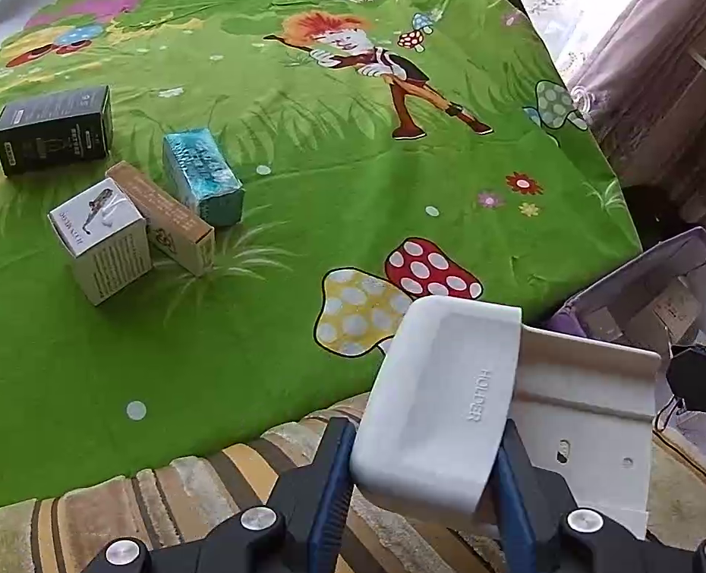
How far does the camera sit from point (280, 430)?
0.599 ft

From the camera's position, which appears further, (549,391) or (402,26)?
(402,26)

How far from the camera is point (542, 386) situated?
4.97 inches

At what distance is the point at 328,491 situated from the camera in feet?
0.29

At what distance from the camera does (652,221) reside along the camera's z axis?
151.1cm

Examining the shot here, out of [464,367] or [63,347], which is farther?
[63,347]

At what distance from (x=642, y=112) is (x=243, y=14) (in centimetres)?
104.9

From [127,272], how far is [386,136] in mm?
224

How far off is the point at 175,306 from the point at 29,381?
0.295 feet

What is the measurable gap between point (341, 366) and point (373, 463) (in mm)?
136

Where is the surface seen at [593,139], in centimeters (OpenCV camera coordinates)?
(24.1, -15.5, 41.7)

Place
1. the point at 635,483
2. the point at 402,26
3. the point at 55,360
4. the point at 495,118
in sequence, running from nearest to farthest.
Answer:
1. the point at 635,483
2. the point at 55,360
3. the point at 495,118
4. the point at 402,26

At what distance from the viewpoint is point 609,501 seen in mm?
107

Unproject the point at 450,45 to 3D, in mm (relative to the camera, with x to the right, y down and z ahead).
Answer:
(101, -271, 467)

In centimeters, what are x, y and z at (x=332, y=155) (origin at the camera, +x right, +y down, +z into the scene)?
(-1.6, -9.6, 33.5)

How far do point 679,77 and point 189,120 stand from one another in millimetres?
1244

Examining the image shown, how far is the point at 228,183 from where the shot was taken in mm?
255

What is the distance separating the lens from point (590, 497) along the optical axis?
10.9cm

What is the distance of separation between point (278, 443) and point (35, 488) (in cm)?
12.3

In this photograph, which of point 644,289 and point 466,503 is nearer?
point 466,503

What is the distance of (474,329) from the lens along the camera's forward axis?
0.12 meters

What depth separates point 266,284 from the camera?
0.840 ft

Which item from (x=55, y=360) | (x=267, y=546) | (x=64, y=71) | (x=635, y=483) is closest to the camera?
(x=267, y=546)
